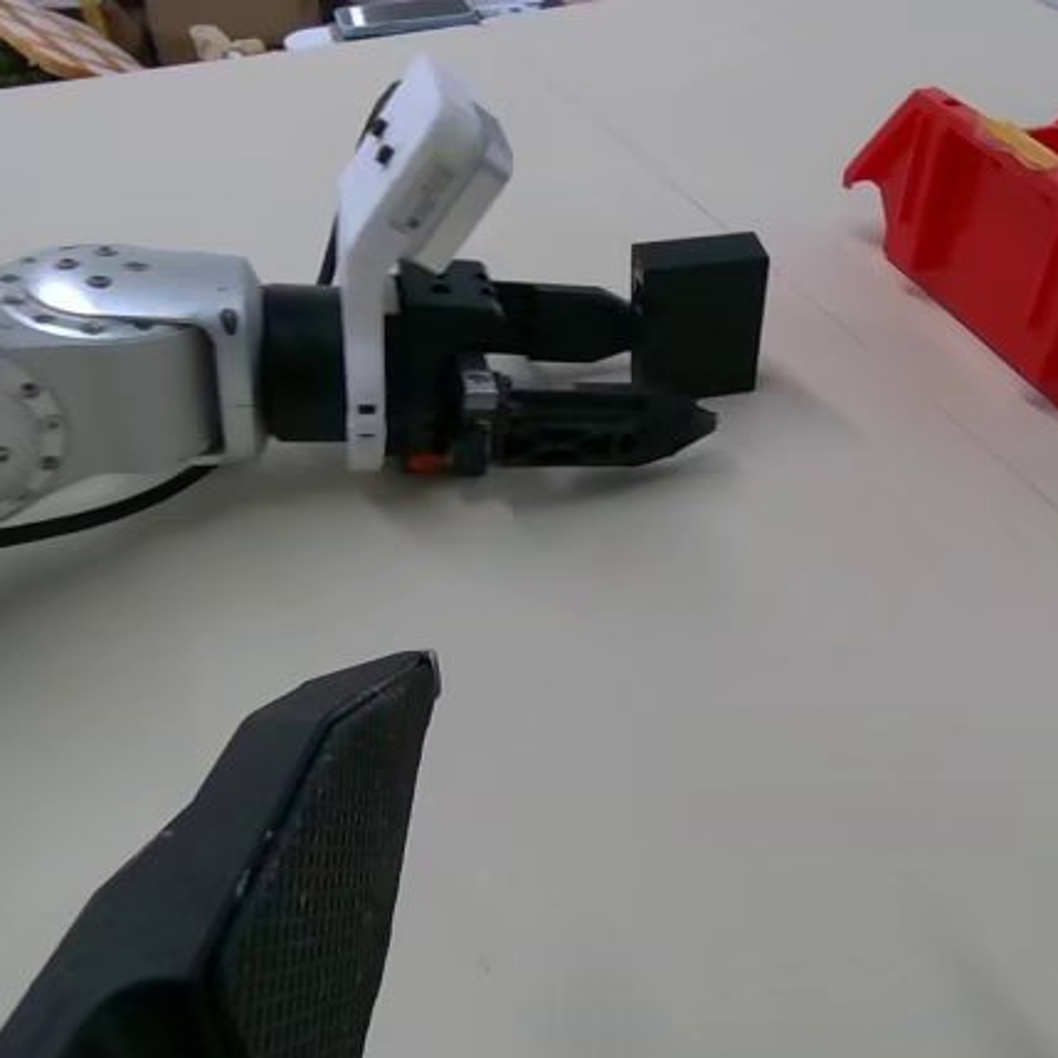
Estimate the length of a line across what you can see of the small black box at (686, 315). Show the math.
Actual size ≈ 4.7 cm
Edges: (640, 317), (764, 314)
Size in the image = √((764 - 640)² + (317 - 314)²) = 124 px
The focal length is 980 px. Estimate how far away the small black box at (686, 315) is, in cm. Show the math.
Depth = focal length × actual size / size in the image = 980 × 4.7 / 124 = 37.1 cm
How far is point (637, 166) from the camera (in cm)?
50.9
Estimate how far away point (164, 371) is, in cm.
26.4
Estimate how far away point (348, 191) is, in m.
0.27
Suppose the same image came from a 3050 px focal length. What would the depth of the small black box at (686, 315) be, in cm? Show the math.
Depth = focal length × actual size / size in the image = 3050 × 4.7 / 124 = 115.6 cm
